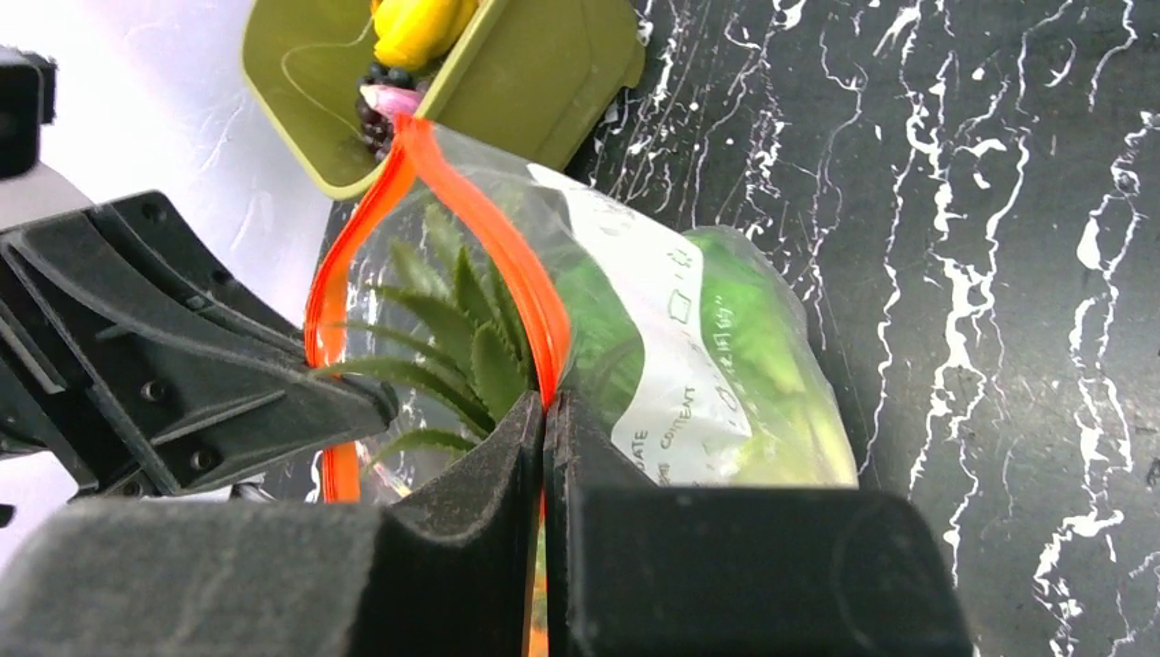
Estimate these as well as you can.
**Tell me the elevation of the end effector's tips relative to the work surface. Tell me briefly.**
The drop is 265 millimetres.

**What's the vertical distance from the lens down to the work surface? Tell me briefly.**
The camera is at 382 millimetres.

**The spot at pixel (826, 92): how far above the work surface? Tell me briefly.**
Its height is 0 millimetres.

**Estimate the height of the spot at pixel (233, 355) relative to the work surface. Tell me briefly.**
Its height is 294 millimetres.

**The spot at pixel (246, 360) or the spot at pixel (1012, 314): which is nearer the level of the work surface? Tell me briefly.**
It's the spot at pixel (1012, 314).

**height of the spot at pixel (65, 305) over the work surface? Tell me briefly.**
It's 332 millimetres up.

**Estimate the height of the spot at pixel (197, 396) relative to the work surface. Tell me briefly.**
Its height is 293 millimetres.

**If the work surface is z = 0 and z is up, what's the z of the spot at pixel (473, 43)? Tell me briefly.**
Its height is 165 millimetres.

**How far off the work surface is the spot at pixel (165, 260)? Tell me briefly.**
Its height is 309 millimetres.

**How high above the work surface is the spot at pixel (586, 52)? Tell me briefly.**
Its height is 76 millimetres.

